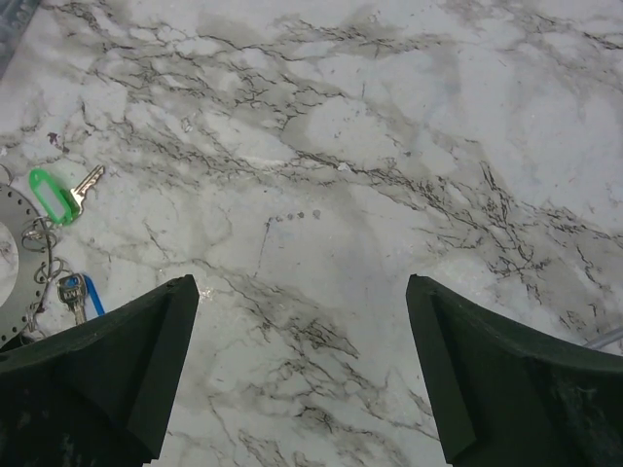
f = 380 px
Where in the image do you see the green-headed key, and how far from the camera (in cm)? (54, 197), 29.8 centimetres
